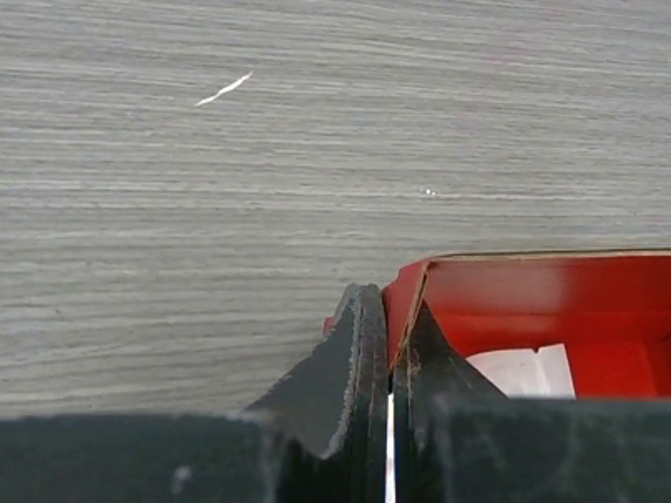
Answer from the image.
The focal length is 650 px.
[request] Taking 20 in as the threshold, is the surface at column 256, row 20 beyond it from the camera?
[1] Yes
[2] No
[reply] 2
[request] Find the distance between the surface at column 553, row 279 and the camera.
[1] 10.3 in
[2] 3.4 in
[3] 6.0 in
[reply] 3
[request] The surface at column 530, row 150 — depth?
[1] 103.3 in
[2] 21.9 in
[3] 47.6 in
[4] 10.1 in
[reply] 4
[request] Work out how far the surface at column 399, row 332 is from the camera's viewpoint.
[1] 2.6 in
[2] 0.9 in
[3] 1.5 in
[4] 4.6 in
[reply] 4
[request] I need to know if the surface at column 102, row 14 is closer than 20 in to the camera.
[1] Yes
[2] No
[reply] 1
